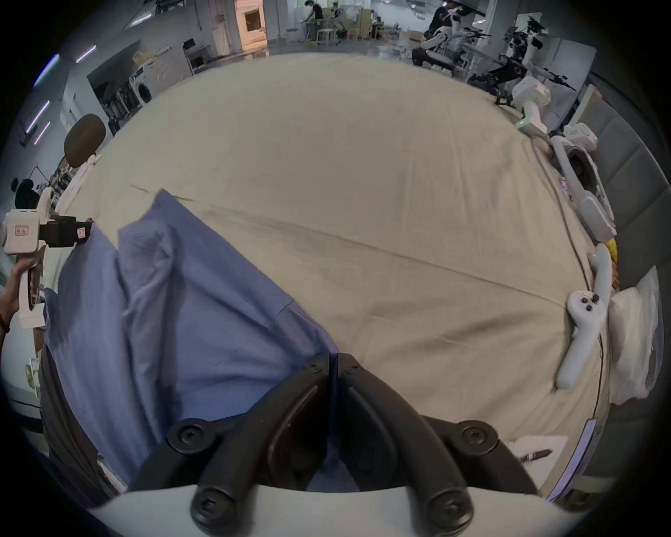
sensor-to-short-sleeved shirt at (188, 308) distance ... 11.5cm.
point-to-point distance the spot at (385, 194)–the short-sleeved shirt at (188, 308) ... 17.5cm.
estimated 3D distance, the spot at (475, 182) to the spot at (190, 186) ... 30.3cm.
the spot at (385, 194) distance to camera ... 15.3cm.
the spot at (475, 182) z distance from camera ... 16.6cm.
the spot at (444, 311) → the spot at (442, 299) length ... 0.8cm.
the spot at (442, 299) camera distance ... 12.3cm.
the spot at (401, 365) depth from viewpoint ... 10.9cm.
